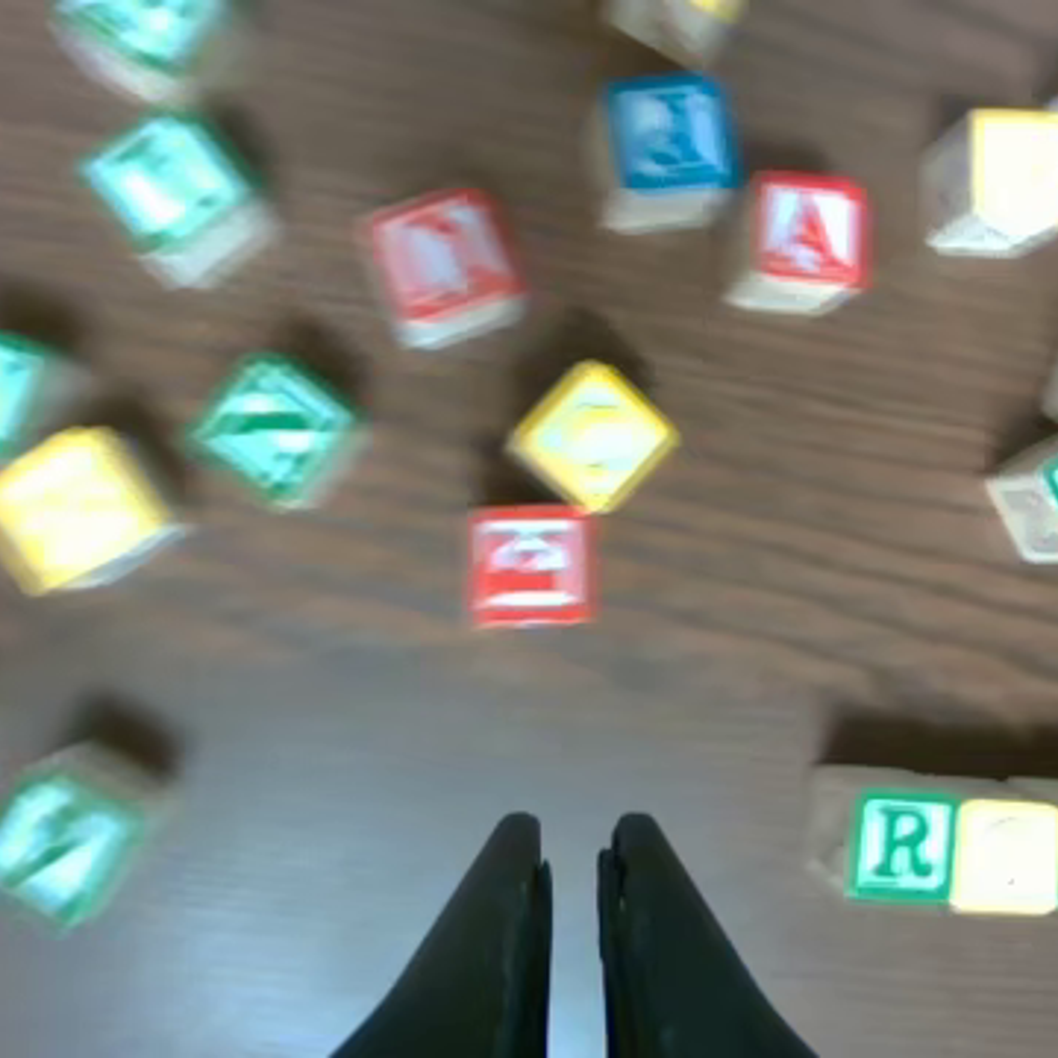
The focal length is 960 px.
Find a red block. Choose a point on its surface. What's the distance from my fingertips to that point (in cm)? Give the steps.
Where the fingertips would meet: at (559, 868), depth ≈ 9.5 cm
Red block: at (524, 565), depth ≈ 24.5 cm
Forward = object depth - fingertip depth = 24.5 - 9.5 = 15.0 cm
Right of the fingertips ≈ -1.0 cm
Down from the fingertips ≈ -2.5 cm
Distance = sqrt(forward^2 + right^2 + down^2) = sqrt(15.0^2 + (-1.0)^2 + (-2.5)^2) = 15.2 cm
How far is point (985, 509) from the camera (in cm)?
29.4
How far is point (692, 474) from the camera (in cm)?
28.3
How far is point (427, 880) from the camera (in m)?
0.269
